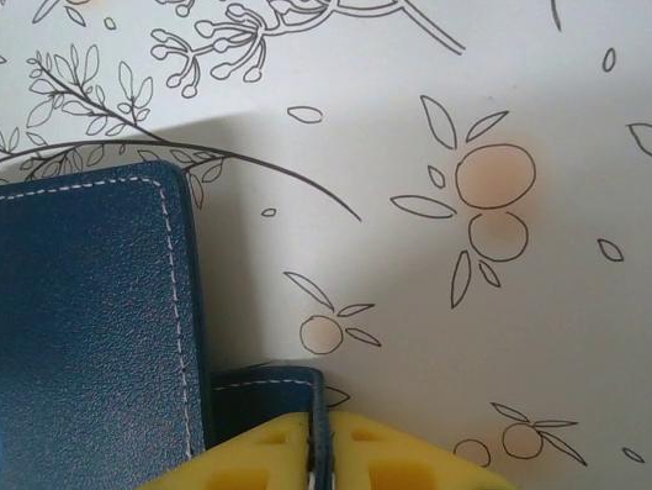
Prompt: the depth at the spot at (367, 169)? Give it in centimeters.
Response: 8.7 cm.

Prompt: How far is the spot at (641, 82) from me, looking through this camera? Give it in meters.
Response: 0.075 m.

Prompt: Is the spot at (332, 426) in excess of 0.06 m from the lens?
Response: Yes.

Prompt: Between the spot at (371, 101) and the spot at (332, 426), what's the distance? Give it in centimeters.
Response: 5.8 cm.

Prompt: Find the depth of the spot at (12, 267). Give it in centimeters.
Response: 9.3 cm.

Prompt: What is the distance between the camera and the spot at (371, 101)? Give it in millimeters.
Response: 86 mm.

